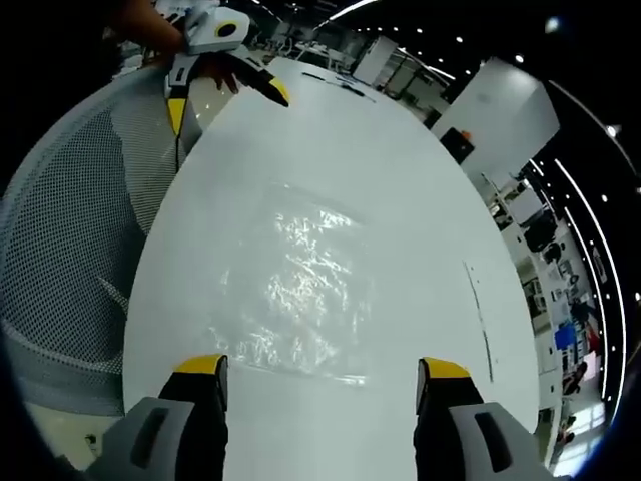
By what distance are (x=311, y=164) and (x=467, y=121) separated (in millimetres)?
3029

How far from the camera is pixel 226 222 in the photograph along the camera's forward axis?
0.23 metres

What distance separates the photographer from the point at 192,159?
0.825 feet

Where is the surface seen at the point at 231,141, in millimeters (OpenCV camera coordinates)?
(-152, -193, 303)

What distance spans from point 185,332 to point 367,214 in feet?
1.00

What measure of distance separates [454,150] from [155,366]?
3.05 m

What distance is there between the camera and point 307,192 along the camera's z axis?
309mm

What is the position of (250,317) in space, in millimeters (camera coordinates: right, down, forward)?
(-68, 60, 191)

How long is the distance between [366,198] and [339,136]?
0.705 feet

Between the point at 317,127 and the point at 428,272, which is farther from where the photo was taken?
the point at 317,127

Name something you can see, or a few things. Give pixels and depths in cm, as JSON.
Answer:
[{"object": "bag", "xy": [300, 292], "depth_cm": 22.7}]

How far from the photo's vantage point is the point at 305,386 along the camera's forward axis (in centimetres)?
17.7

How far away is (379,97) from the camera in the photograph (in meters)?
1.12

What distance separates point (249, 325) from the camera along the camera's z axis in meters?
0.19

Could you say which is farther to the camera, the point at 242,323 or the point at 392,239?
the point at 392,239

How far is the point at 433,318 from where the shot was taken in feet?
0.96

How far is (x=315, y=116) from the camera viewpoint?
0.48m

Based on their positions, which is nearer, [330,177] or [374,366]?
[374,366]
